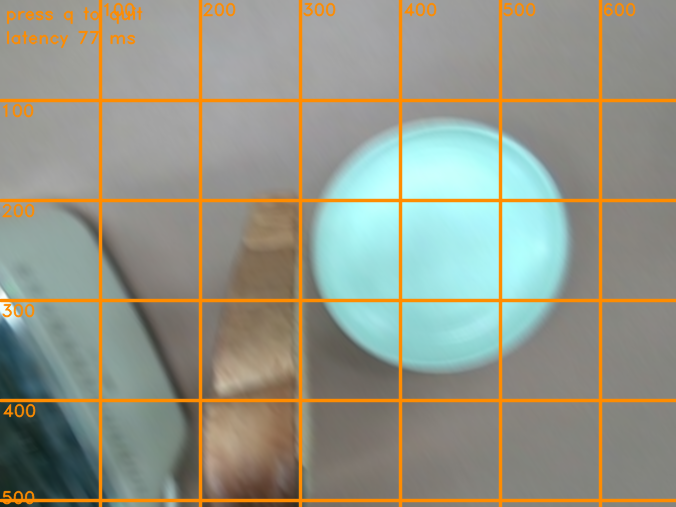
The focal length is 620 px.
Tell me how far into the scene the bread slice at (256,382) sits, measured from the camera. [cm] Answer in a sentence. It's about 13cm away.
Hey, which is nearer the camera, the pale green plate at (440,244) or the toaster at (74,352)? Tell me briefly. The toaster, it seems.
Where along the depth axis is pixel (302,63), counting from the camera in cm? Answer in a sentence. Its depth is about 49cm.
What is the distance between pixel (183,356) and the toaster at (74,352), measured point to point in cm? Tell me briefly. Around 15cm.
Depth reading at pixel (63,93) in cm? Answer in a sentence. It's roughly 48cm from the lens.
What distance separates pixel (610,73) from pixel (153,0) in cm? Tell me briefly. Around 36cm.
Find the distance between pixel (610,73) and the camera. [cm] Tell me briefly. 50cm or so.
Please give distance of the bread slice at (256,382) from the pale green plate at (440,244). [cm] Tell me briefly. 40cm or so.
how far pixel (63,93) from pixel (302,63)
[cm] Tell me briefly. approx 19cm
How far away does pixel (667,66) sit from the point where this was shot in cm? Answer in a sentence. I'd say 50cm.
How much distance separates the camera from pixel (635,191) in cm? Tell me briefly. Roughly 52cm.
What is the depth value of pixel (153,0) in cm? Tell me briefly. Maybe 47cm.
